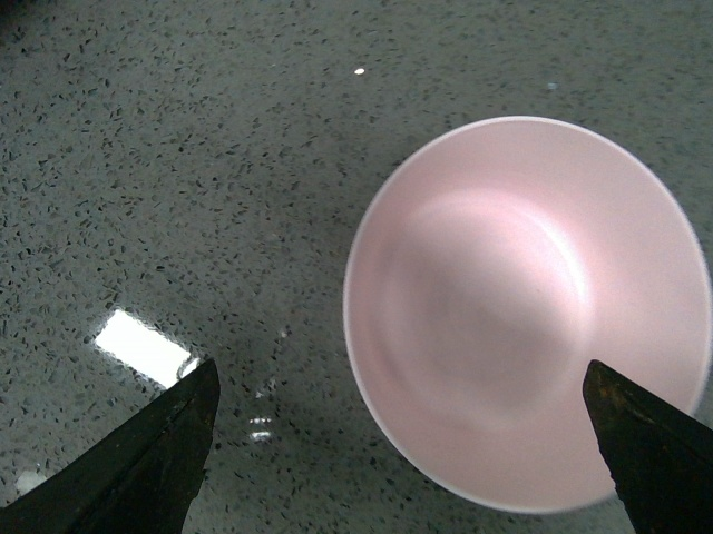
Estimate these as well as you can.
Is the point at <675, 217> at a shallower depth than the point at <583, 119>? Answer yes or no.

yes

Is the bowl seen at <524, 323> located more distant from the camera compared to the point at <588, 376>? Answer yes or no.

yes

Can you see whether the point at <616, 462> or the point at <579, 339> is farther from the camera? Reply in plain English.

Between the point at <616, 462> and the point at <579, 339>, the greater distance from the camera belongs to the point at <579, 339>.

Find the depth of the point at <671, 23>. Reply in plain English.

Relative to the camera, the point at <671, 23> sits at a depth of 0.204 m.

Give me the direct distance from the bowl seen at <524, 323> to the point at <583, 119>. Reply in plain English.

Between the bowl seen at <524, 323> and the point at <583, 119>, the distance is 0.094 m.

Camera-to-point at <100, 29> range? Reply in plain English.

The z-distance from the camera to the point at <100, 29> is 0.166 m.

